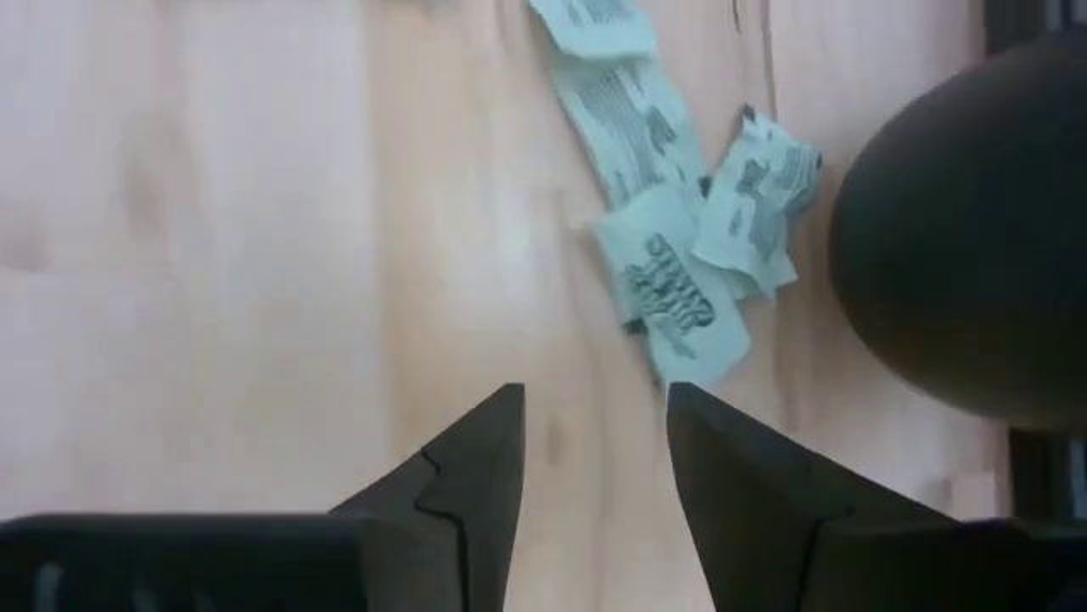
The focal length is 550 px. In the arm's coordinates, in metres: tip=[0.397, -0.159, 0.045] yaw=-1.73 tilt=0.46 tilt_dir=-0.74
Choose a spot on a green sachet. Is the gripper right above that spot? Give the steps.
Green sachet: pixel (697, 332)
Where the gripper would land: (533, 375)
Offset right in the image ≈ 0.051 m
Offset up in the image ≈ 0.012 m
Image right, in the arm's axes = (cos(yaw), sin(yaw)) = (cos(-1.73), sin(-1.73)) = (-0.159, -0.987)
Image up, in the arm's axes = (-sin(yaw), cos(yaw)) = (0.987, -0.159)
Move = offset right × image right + offset up × image up = 0.051 × (-0.159, -0.987) + 0.012 × (0.987, -0.159) = (0.004, -0.052) m
New position = tip + move = (0.397, -0.159) + (0.004, -0.052) = (0.401, -0.211) m
Length of the move = √(0.004² + (-0.052)²) = 0.052 m
Lined up (within 0.02 m)? 0.052 ≥ 0.02, so no
